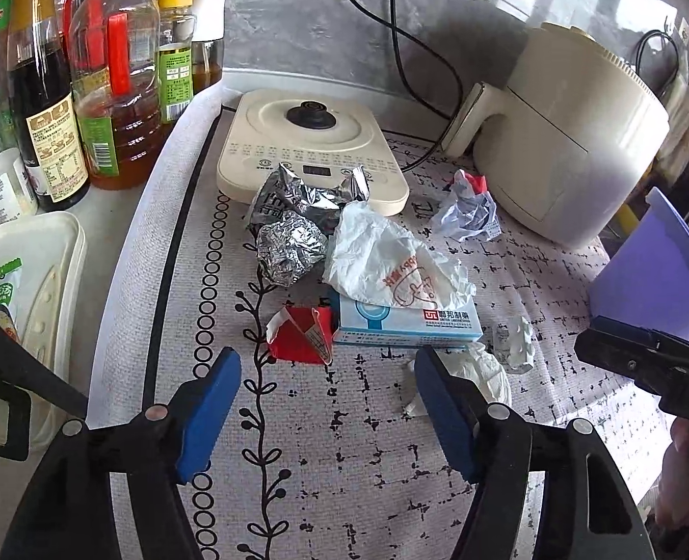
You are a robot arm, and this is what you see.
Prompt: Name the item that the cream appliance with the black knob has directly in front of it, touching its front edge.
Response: Crumpled silver foil

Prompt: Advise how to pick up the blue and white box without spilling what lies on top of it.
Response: Remove the crumpled wrapper first

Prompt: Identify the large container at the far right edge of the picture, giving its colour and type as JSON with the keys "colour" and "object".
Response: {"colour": "purple", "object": "plastic bin"}

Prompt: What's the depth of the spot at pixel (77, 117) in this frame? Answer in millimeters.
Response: 160

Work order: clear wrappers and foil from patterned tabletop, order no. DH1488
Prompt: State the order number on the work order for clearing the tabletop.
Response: DH1488

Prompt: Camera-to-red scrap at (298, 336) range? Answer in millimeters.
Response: 176

